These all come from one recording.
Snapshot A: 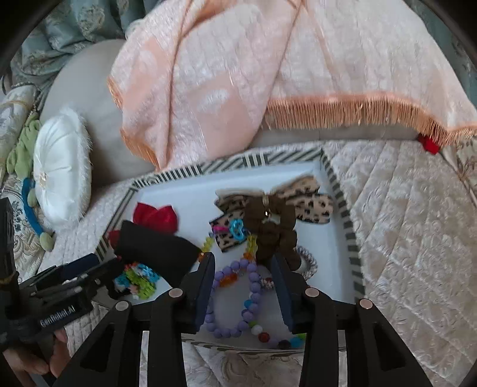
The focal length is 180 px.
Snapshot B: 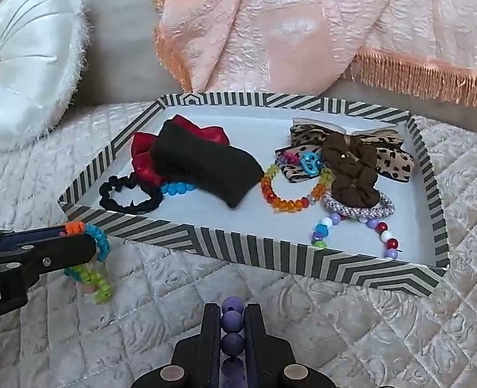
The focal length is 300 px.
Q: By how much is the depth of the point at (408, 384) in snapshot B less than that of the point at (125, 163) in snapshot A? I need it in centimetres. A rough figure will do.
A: 30 centimeters
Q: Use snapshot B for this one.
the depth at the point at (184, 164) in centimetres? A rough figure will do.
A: 26 centimeters
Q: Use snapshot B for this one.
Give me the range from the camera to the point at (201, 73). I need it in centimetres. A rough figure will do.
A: 45 centimeters
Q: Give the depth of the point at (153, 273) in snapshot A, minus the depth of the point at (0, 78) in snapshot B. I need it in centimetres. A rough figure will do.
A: -23 centimeters
